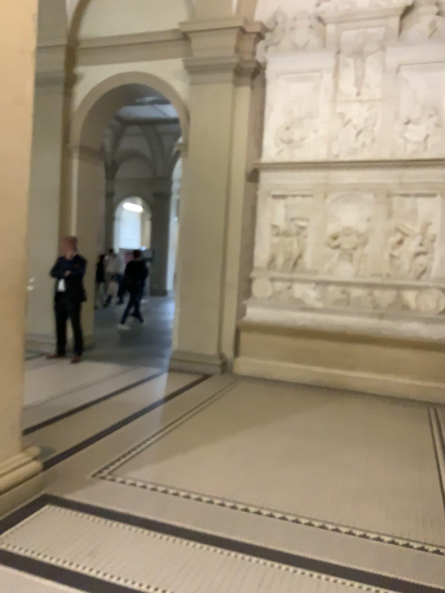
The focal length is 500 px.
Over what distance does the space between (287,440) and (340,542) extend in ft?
5.08

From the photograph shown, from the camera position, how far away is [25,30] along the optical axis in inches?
116

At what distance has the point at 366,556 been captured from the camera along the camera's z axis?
270cm

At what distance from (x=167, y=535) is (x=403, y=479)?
1883 millimetres

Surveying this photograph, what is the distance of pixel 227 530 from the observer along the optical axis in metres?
2.88

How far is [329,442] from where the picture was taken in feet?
14.3

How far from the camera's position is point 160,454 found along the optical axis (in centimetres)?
394

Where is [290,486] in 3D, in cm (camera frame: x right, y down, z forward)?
(46, 133, 348)

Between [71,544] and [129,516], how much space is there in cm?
38

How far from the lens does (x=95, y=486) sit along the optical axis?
10.9 ft

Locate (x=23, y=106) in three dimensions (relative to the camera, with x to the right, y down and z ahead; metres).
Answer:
(-1.17, -1.10, 2.93)

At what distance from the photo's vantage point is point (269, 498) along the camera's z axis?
10.8 ft

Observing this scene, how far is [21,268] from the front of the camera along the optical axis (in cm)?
311

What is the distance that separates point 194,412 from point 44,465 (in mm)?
1785

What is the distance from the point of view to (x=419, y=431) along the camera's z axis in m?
4.83

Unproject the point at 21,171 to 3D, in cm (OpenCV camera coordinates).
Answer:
(-120, -73, 296)
